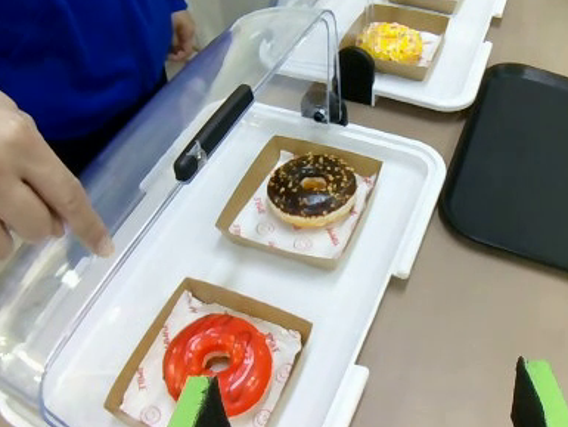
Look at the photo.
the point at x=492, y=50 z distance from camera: 75.9cm
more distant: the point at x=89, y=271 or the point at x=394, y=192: The point at x=394, y=192
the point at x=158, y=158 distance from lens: 38.4cm
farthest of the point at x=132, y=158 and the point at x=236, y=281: The point at x=236, y=281
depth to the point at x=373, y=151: 60.2cm
